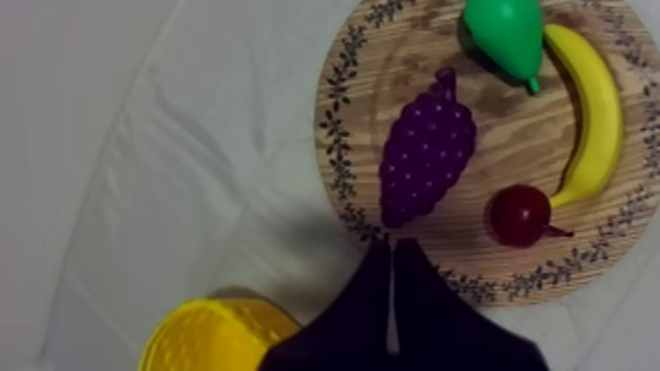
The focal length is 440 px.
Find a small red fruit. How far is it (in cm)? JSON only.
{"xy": [517, 216], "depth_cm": 32.5}
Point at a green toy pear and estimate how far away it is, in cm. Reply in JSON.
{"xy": [505, 20], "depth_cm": 31.5}
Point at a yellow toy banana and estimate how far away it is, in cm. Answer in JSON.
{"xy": [594, 115], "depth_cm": 32.1}
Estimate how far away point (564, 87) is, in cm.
35.9
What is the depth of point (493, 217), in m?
0.343
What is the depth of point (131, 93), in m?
0.472
